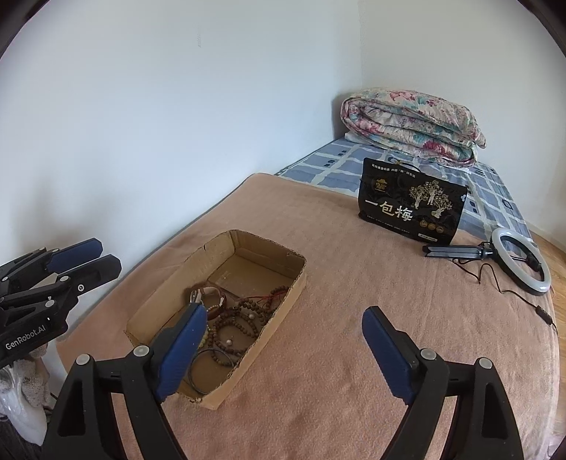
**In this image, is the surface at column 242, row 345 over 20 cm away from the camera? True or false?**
True.

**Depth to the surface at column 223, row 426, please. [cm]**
About 19.7 cm.

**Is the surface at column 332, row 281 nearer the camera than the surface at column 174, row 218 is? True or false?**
True.

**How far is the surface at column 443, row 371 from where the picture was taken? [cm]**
About 5.4 cm.

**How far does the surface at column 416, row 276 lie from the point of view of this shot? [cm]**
About 37.0 cm.

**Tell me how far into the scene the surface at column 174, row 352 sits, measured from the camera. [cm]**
About 7.3 cm.

